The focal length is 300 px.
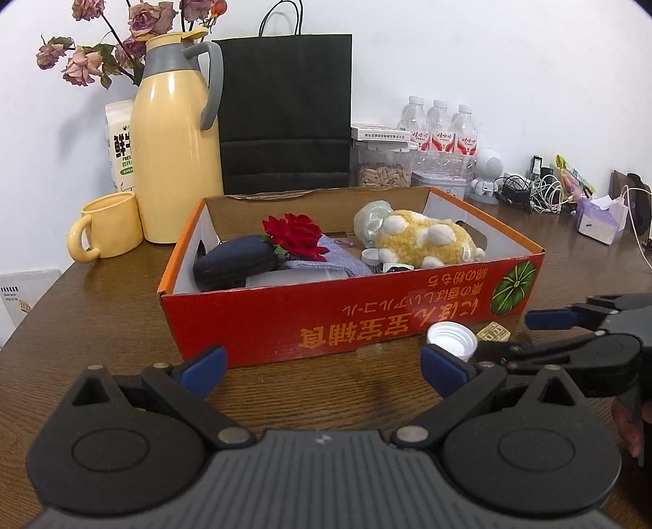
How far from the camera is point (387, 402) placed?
0.19 metres

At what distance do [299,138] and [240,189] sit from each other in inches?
5.57

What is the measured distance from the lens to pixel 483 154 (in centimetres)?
61.5

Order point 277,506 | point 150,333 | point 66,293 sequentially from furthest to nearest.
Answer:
point 66,293 → point 150,333 → point 277,506

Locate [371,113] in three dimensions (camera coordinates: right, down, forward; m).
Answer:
(0.104, -0.346, 0.595)

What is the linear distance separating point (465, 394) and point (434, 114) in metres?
0.68

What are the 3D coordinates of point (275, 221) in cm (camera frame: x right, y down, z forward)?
(-4.2, -4.4, 25.8)

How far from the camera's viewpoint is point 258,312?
0.19m

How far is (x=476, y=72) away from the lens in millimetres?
557

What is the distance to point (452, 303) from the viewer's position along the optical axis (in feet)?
0.75

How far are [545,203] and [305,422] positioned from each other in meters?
0.81

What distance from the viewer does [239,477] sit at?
0.04 meters

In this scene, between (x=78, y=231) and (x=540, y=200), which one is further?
(x=540, y=200)

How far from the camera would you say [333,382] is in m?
0.20

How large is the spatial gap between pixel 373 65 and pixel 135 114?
19.06 inches

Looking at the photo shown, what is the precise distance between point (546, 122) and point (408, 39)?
47.7cm

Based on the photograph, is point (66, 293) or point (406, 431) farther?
point (66, 293)

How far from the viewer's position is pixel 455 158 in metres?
0.61

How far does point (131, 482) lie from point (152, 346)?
0.22 meters

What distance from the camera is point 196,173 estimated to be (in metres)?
0.38

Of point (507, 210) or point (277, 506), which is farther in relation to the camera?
point (507, 210)

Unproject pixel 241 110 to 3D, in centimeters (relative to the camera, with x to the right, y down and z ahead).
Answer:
(-14.5, -28.3, 46.8)

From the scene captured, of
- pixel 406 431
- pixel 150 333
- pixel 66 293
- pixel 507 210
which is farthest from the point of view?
pixel 507 210
